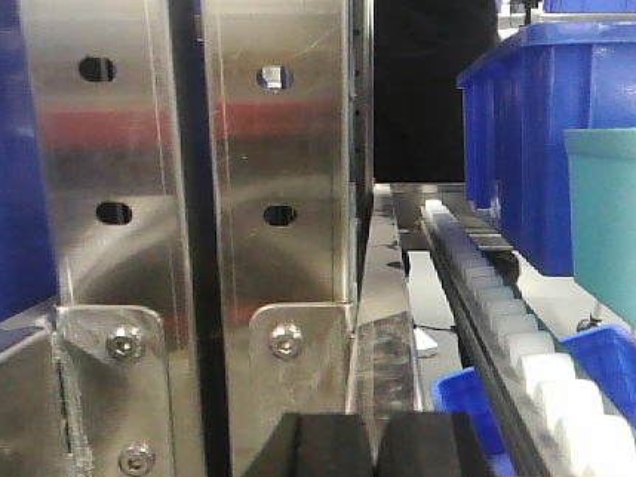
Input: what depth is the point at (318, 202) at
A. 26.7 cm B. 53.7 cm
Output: A.
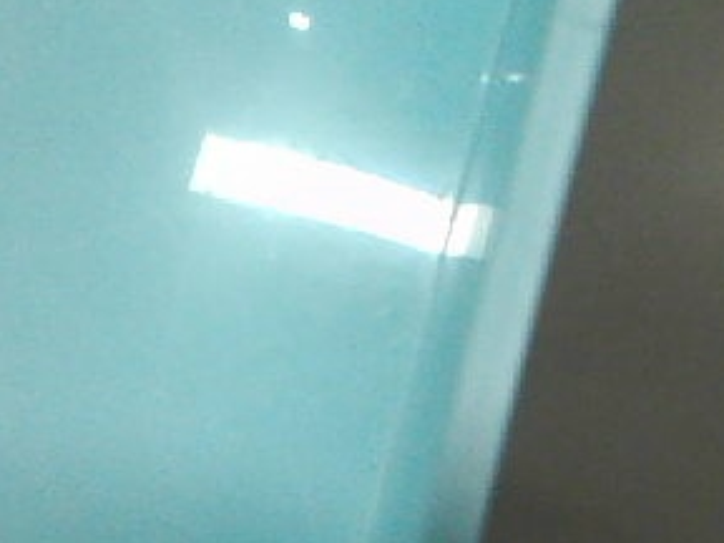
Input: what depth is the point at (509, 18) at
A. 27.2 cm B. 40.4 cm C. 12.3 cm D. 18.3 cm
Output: D.
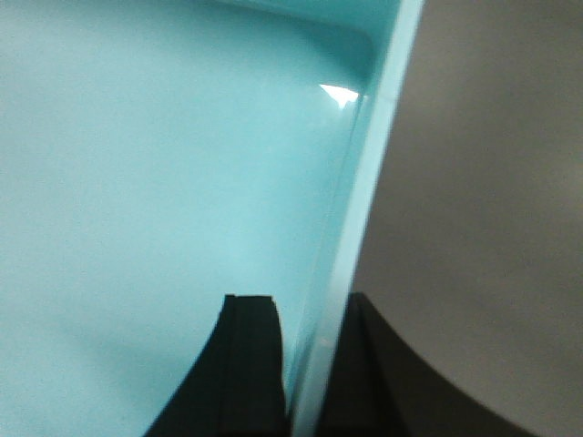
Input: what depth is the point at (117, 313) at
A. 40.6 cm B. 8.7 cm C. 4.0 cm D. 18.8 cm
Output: D.
